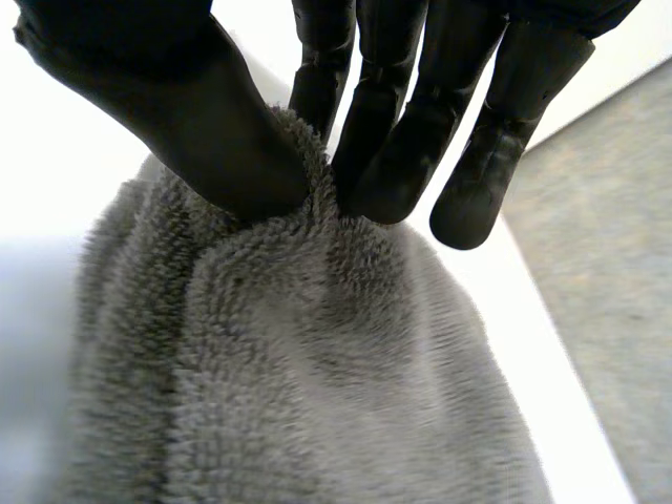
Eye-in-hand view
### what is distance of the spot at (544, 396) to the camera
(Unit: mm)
roughly 456 millimetres

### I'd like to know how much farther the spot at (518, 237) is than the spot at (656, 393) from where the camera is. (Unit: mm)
roughly 225 millimetres

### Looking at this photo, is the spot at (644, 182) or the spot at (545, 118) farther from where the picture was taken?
the spot at (545, 118)

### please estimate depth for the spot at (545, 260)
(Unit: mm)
roughly 672 millimetres

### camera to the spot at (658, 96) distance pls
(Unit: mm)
roughly 651 millimetres

